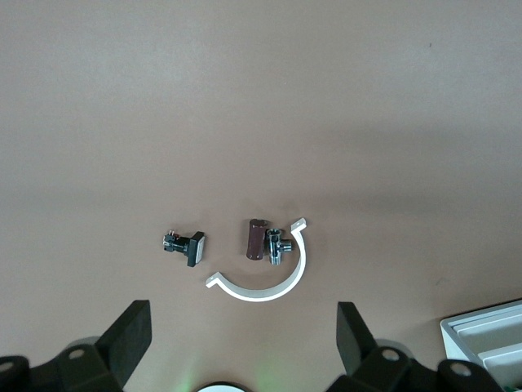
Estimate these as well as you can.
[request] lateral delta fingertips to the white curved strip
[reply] Right 1.6 cm
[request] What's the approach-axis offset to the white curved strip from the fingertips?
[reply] Around 36.8 cm
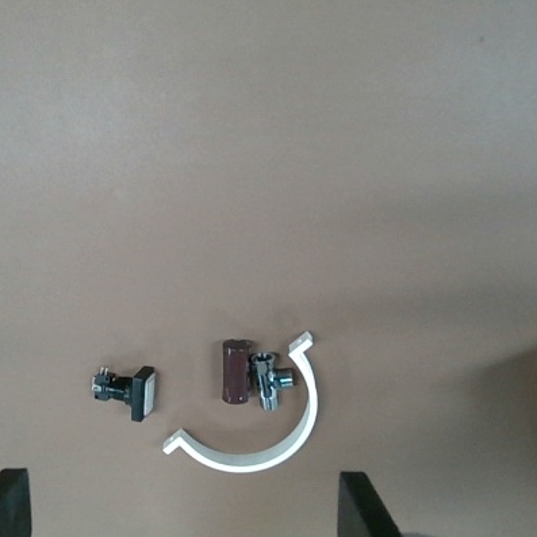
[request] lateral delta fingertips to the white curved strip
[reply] Right 6.1 cm
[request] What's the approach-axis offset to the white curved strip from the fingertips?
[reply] Around 38.4 cm
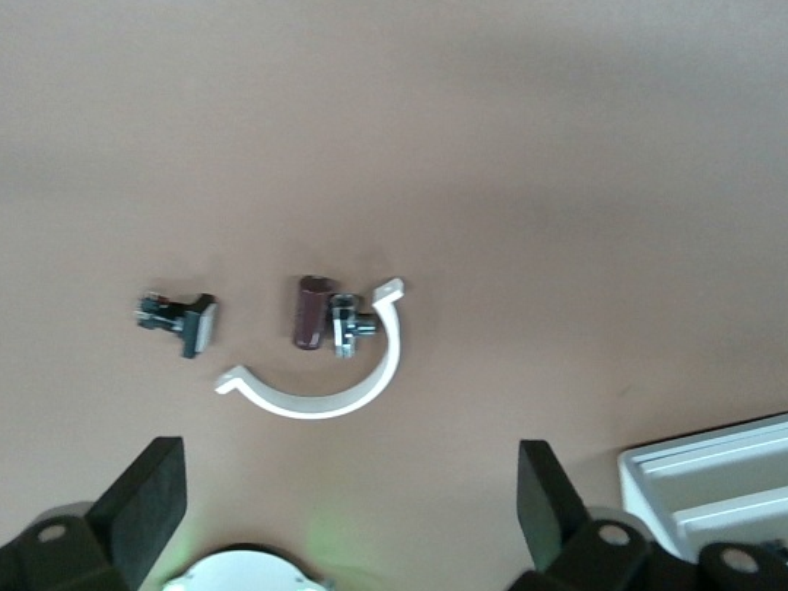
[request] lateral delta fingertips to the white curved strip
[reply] Left 12.8 cm
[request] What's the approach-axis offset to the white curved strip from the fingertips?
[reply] Around 35.2 cm
